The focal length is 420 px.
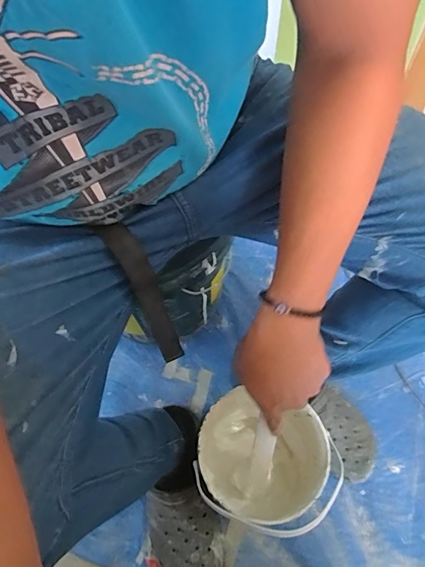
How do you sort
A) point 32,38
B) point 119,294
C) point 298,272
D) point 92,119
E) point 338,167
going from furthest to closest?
point 119,294 → point 298,272 → point 338,167 → point 92,119 → point 32,38

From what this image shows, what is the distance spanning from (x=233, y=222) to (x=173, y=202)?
0.075 metres

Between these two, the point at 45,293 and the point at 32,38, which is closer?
the point at 32,38

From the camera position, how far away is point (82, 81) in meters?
0.222

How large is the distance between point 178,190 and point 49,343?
173 mm

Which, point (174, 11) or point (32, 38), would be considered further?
point (174, 11)

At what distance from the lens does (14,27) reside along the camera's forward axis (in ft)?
0.598

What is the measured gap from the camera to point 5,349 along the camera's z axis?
1.055ft

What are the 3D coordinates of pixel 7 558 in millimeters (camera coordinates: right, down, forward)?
(-104, 139, 213)

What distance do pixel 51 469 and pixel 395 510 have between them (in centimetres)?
60.9

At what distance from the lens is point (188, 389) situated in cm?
79.0

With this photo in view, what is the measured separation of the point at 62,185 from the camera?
0.300 m

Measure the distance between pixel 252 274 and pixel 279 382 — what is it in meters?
0.504

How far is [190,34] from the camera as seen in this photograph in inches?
9.23

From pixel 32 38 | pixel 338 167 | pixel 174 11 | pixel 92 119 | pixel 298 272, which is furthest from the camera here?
pixel 298 272

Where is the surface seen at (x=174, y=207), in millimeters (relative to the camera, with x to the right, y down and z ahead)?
(-35, -70, 386)

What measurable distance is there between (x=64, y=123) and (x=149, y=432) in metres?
0.432

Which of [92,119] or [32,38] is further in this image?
[92,119]

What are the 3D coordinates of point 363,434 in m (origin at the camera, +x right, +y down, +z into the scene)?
(0.254, 0.254, 0.710)

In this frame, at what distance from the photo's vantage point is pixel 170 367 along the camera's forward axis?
81.5 centimetres

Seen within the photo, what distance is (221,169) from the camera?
15.36 inches

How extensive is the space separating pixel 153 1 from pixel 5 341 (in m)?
0.253

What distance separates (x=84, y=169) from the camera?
0.298 metres
